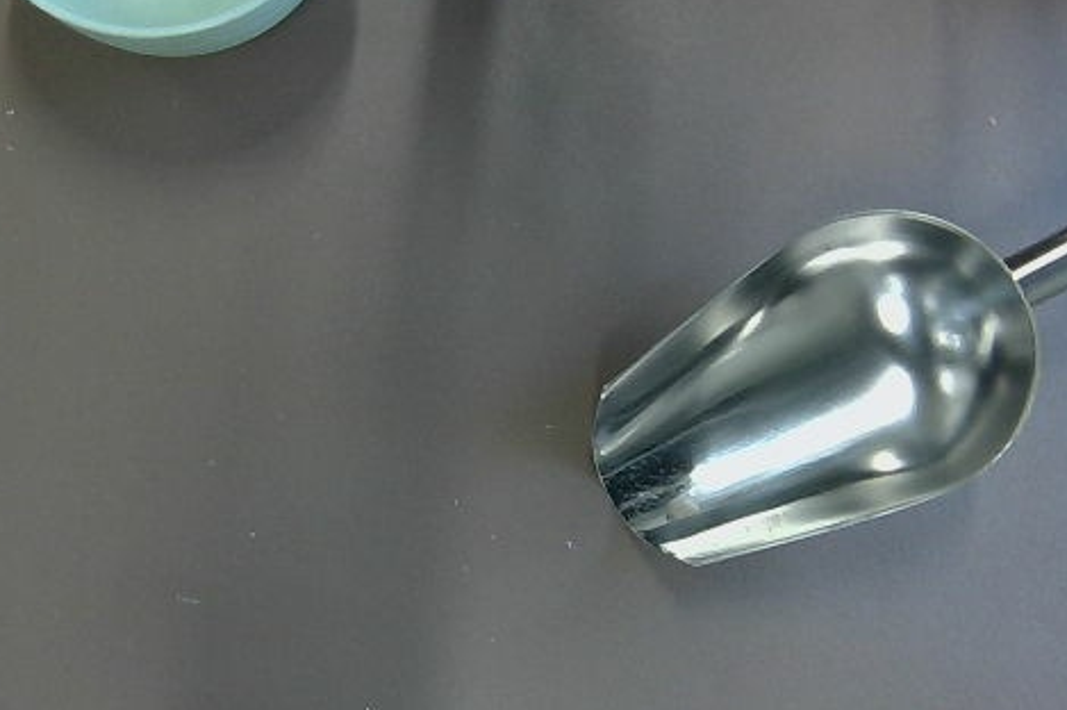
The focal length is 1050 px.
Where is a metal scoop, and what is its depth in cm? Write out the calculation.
Position in the image: (861, 372)
Endpoints: (865, 214), (955, 484)
Size in pixels = sqrt((955 - 865)^2 + (484 - 214)^2) = 285 px
Real size: about 9.5 cm
Depth = focal length * real size / size in pixels = 1050 * 9.5 / 285 = 35.0 cm
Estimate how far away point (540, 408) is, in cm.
38.4
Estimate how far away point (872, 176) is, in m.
0.393
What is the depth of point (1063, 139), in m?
0.393
